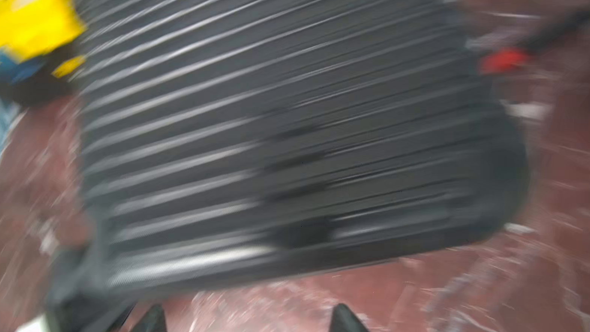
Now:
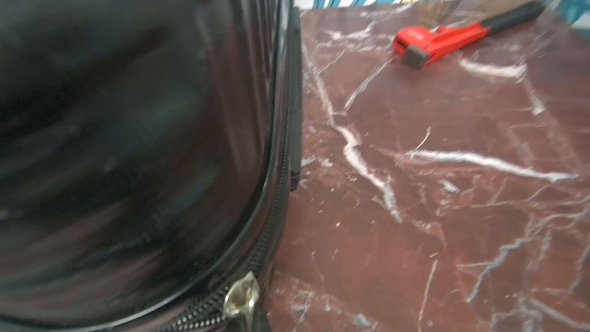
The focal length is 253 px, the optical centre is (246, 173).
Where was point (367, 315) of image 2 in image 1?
[362, 312]
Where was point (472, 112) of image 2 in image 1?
hidden
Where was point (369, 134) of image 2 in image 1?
hidden
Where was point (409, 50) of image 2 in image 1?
hidden
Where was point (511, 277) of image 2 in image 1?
[453, 298]
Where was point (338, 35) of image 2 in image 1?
hidden
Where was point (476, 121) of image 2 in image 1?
hidden
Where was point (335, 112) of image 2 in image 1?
hidden
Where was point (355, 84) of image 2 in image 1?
hidden
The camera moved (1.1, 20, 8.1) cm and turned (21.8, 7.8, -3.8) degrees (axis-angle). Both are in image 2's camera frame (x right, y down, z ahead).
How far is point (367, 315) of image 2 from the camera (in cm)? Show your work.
In image 1: (362, 312)
Lens distortion: small, but non-square pixels can throw off triangulation
Depth by eye ≈ 17.8 cm
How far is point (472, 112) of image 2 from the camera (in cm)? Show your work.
In image 1: hidden, so can't triangulate
Depth by eye ≈ 27.3 cm
